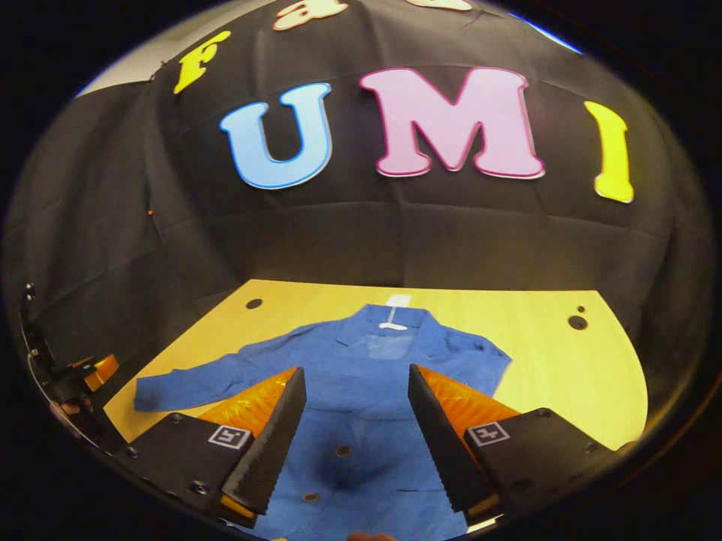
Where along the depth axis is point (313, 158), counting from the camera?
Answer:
Approx. 48.9 centimetres
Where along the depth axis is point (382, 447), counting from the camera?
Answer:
Approx. 23.5 centimetres
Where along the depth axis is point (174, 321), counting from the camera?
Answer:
Approx. 76.7 centimetres
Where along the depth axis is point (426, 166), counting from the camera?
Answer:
Approx. 44.9 centimetres
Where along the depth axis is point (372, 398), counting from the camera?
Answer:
Approx. 32.3 centimetres
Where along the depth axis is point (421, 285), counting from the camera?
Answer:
Approx. 64.7 centimetres
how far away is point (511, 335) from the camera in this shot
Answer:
Approx. 40.9 centimetres
